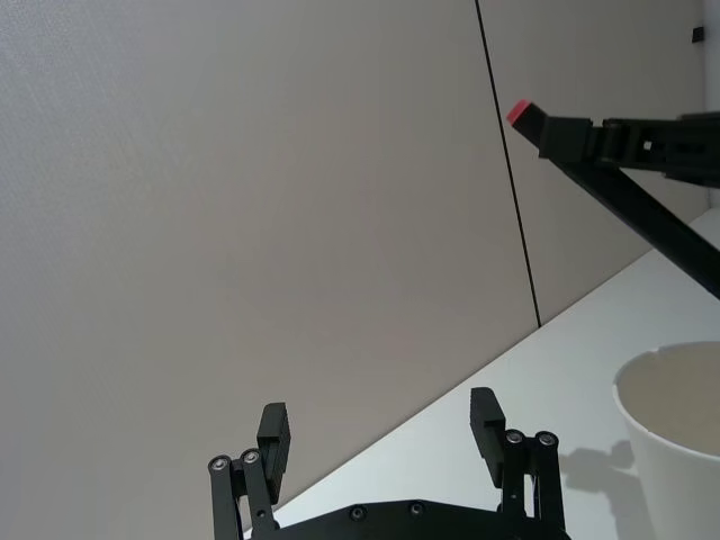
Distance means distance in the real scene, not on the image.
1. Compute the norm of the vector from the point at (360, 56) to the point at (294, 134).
91mm.
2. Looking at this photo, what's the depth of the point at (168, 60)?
300mm.
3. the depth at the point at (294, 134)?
350mm.
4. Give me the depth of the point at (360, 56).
371mm.
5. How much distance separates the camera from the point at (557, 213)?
513mm.
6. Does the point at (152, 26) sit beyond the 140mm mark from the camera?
Yep.
